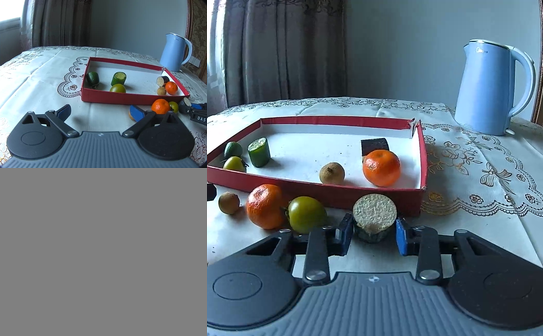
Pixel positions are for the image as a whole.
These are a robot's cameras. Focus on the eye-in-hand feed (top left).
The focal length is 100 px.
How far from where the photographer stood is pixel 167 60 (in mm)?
482

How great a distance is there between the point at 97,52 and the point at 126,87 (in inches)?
12.63

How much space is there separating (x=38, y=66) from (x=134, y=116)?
352 mm

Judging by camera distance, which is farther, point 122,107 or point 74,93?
point 74,93

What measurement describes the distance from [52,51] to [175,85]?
587 mm

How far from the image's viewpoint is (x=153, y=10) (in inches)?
31.24

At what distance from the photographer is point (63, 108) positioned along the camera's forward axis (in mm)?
123

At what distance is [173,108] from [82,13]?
4.290ft

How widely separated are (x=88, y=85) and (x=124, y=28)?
1.12 meters

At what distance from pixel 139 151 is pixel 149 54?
1.28m

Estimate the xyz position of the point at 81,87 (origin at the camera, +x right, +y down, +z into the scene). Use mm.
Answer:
(-35, 11, 174)

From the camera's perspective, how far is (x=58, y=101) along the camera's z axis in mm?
184

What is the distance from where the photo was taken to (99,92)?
0.578 feet

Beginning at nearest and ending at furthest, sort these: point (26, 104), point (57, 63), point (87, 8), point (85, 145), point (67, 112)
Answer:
point (85, 145), point (67, 112), point (26, 104), point (57, 63), point (87, 8)

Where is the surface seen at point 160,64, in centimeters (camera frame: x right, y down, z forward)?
(38.4, -11.4, 52.8)

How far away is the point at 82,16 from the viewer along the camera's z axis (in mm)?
1003

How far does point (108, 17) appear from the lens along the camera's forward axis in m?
1.05

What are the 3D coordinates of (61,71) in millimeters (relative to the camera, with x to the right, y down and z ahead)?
(-127, -33, 290)

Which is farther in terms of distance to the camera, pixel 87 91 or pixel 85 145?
pixel 87 91

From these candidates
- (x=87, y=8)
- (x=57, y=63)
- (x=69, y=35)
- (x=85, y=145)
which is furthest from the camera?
(x=87, y=8)

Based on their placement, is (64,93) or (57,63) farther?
(57,63)

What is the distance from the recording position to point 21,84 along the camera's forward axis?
0.20 metres

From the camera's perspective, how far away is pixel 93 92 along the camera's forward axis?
0.18m
